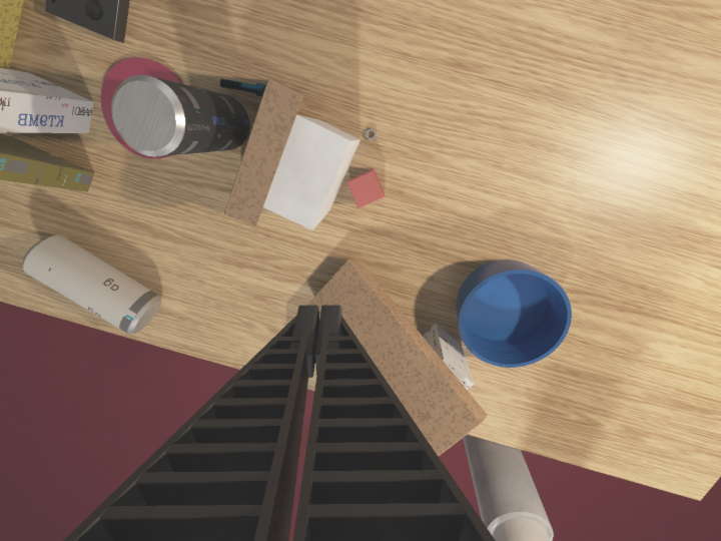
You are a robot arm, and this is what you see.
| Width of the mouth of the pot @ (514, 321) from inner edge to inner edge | 10.2 cm |
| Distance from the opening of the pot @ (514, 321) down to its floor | 4.3 cm |
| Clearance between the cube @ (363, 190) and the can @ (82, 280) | 25.8 cm |
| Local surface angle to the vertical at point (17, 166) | 0° |
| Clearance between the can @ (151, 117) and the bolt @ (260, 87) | 0.5 cm |
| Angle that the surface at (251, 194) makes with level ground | 14° |
